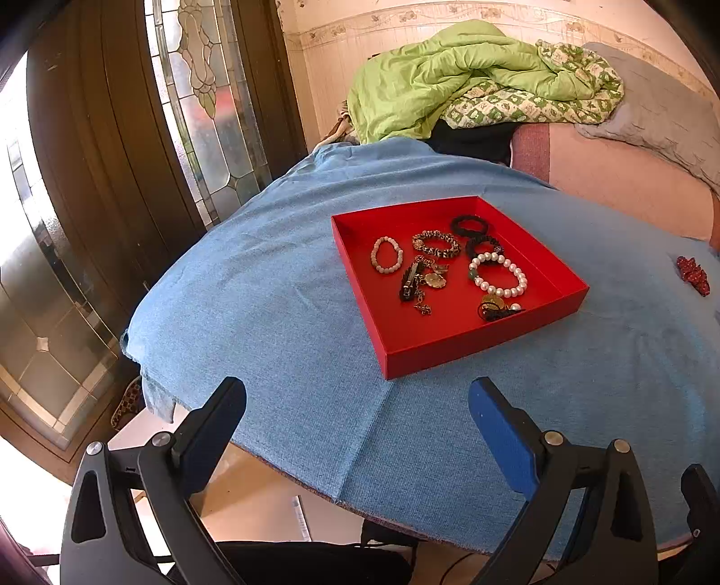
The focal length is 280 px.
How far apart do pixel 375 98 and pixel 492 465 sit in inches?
33.45

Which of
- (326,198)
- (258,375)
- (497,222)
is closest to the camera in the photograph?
(258,375)

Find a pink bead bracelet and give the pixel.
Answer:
[387,254]

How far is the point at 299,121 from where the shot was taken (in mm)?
1013

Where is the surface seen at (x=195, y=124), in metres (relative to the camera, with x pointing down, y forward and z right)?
(-0.576, 0.649, -0.533)

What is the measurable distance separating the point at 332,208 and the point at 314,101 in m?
0.961

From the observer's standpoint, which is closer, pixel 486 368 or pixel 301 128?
pixel 486 368

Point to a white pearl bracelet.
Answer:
(499, 275)

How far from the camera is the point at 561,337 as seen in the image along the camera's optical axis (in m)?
0.221

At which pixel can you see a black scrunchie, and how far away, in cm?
(468, 223), 38.6 cm

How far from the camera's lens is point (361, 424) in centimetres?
19.7

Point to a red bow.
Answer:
[692, 273]

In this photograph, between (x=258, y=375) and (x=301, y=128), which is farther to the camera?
(x=301, y=128)

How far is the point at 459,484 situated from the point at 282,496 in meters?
0.522

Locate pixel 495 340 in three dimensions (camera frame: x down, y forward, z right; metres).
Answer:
(0.035, 0.221, 0.121)

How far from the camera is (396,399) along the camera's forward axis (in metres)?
0.205

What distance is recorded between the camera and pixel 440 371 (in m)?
0.216

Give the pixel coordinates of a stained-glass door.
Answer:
(201, 90)

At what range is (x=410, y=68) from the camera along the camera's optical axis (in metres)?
0.565

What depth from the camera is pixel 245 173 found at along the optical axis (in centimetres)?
90.6

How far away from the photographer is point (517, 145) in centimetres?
56.6

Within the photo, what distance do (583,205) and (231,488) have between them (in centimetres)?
105.7

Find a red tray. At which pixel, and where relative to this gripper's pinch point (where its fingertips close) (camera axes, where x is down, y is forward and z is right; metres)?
(487, 336), offset (-0.005, 0.081, 0.108)
